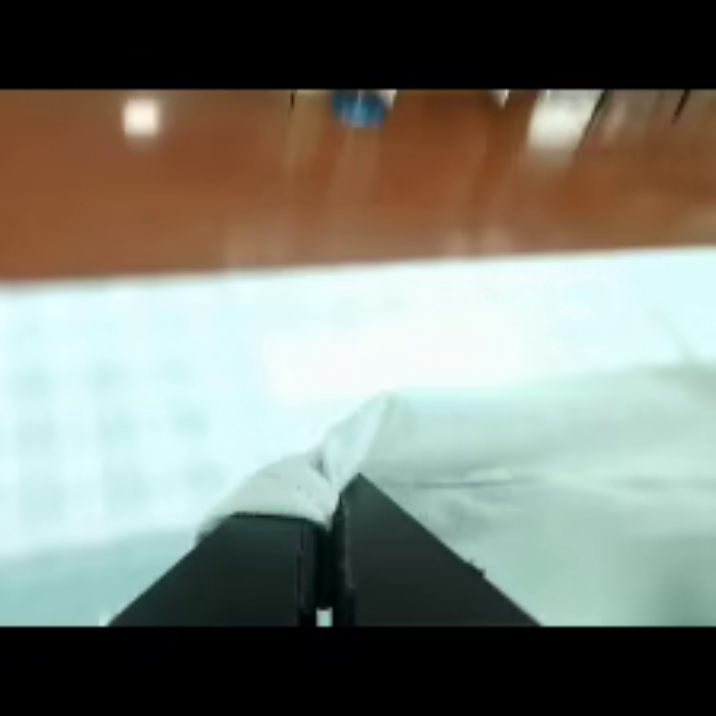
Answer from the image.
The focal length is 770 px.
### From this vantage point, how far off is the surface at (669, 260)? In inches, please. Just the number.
48.1

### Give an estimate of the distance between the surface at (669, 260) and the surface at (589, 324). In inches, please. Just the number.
10.2

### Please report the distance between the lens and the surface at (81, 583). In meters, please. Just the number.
0.677

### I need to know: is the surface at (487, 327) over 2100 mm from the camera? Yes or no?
no

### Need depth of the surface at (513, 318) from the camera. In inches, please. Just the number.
41.2

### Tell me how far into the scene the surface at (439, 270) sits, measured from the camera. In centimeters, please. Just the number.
109.0

